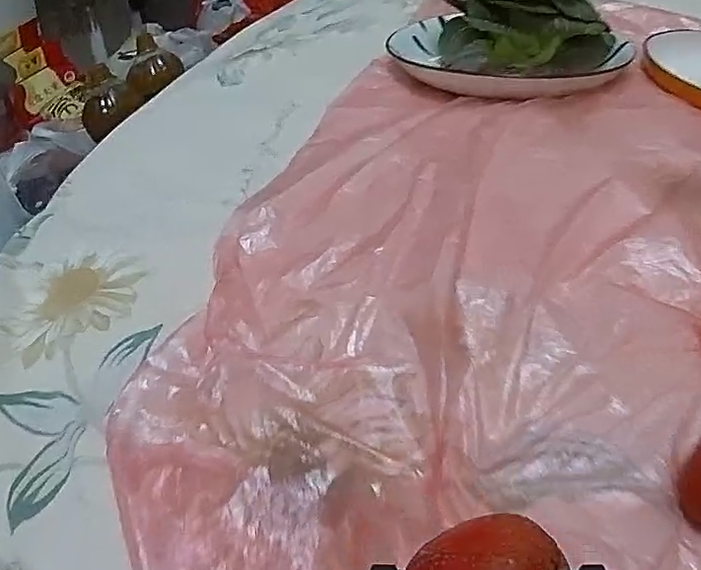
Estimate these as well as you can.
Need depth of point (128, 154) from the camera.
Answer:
~0.467 metres
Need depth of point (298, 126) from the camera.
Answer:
~0.413 metres
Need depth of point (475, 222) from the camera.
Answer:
~0.286 metres
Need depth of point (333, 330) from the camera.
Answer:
~0.251 metres
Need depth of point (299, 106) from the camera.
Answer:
~0.442 metres
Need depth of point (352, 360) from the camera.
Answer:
~0.238 metres
